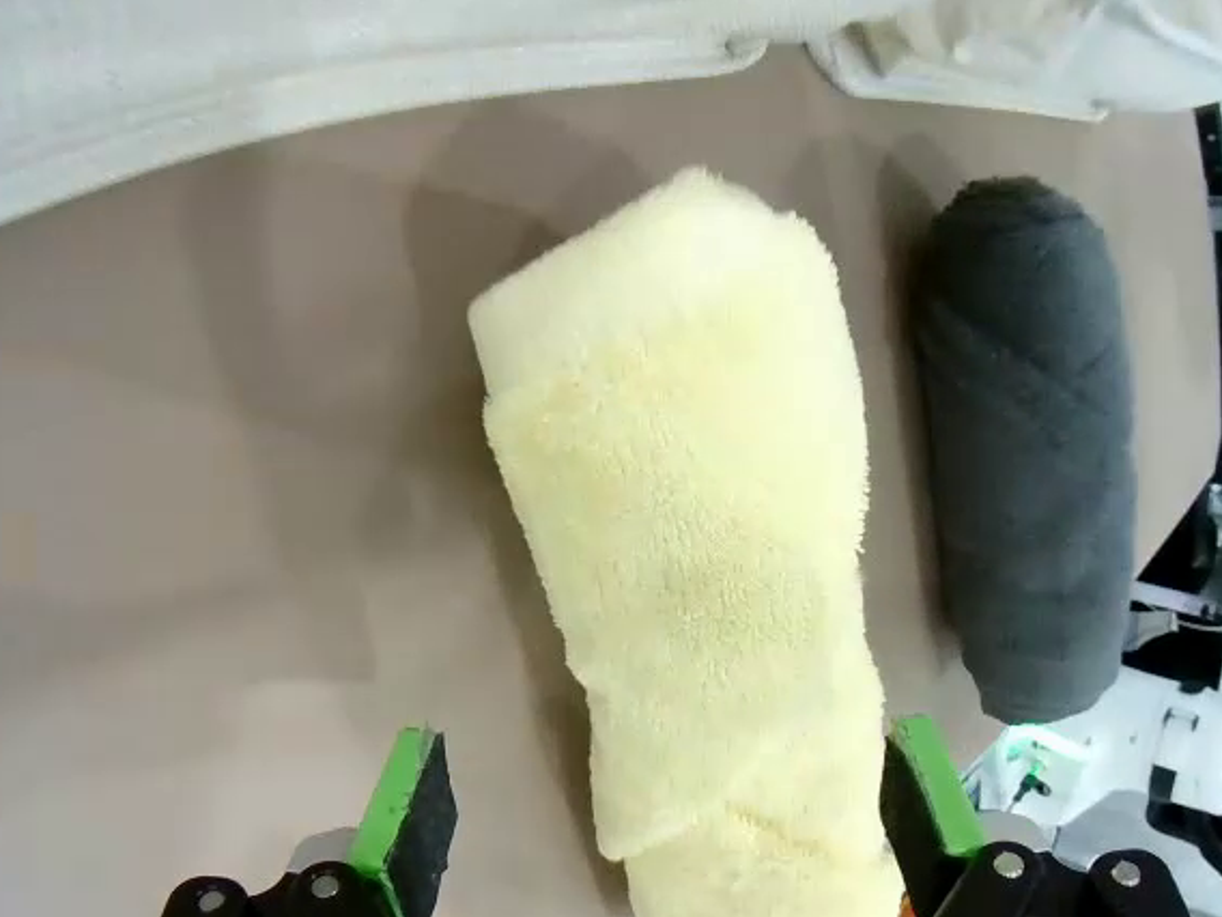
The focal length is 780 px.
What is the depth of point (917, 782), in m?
0.12
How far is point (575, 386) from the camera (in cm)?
14.0
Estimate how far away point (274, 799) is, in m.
0.16
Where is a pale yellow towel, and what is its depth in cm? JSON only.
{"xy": [689, 556], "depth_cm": 14.9}
